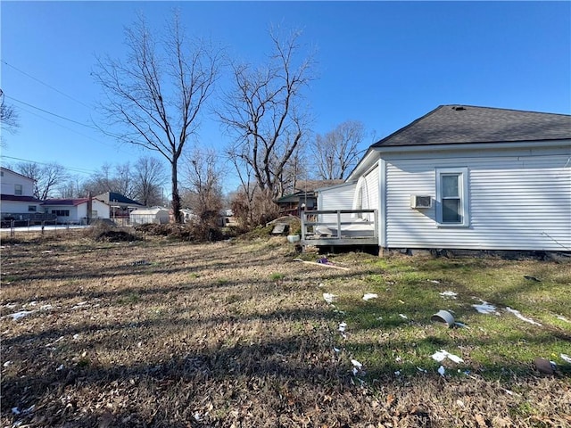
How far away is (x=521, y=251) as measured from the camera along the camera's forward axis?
6602 millimetres

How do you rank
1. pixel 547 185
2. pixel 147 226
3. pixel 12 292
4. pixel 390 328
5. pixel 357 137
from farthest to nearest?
pixel 357 137
pixel 147 226
pixel 547 185
pixel 12 292
pixel 390 328

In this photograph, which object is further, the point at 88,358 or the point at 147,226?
the point at 147,226

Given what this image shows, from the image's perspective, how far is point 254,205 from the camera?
643 inches

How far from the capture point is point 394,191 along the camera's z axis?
710 centimetres

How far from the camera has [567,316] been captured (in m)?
3.38

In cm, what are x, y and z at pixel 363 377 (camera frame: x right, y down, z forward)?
(66, 139, 218)

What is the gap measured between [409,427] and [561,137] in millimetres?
7913

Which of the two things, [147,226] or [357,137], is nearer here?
[147,226]

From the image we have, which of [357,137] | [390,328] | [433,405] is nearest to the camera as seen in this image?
[433,405]

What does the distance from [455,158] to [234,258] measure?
696 cm

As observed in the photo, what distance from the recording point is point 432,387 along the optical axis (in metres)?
2.05

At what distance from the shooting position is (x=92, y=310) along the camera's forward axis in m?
3.84

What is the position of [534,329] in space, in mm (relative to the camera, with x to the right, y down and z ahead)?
(2935, 1360, 3029)

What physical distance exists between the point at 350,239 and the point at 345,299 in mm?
3566

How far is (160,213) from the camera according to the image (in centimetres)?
3369

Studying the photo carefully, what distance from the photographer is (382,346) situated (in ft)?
8.73

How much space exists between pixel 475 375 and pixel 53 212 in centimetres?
4450

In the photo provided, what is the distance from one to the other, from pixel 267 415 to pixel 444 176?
7169mm

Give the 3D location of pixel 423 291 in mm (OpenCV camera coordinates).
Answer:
(2387, 1336, 4457)

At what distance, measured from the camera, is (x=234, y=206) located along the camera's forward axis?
16.0 meters

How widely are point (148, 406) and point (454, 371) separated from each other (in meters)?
2.52

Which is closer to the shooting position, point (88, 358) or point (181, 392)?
point (181, 392)
